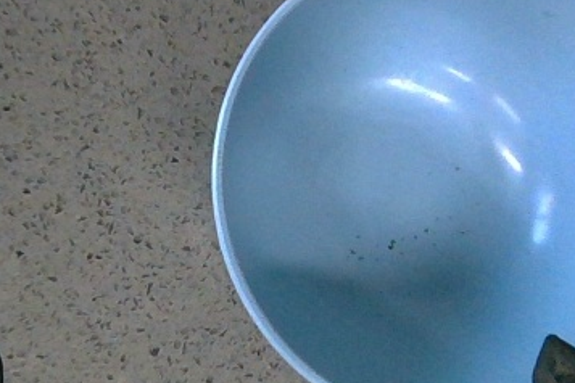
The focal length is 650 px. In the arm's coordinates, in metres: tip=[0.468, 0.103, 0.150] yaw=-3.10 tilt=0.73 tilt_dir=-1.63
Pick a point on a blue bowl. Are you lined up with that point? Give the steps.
Blue bowl: at (450, 172)
Where the gripper would land if lowered straight down: (190, 356)
Offset right in the image ~ 0.091 m
Offset up in the image ~ 0.066 m
Image right, in the arm's axes = (cos(yaw), sin(yaw)) = (cos(-3.10), sin(-3.10)) = (-0.999, -0.042)
Image up, in the arm's axes = (-sin(yaw), cos(yaw)) = (0.042, -0.999)
Move = offset right * image right + offset up * image up = 0.091 * (-0.999, -0.042) + 0.066 * (0.042, -0.999) = (-0.088, -0.070) m
Goal = tip + move = (0.468, 0.103) + (-0.088, -0.070) = (0.380, 0.033) m
Length of the move = sqrt((-0.088)**2 + (-0.070)**2) = 0.112 m
Lined up (within 0.02 m)? 0.112 >= 0.02, so no
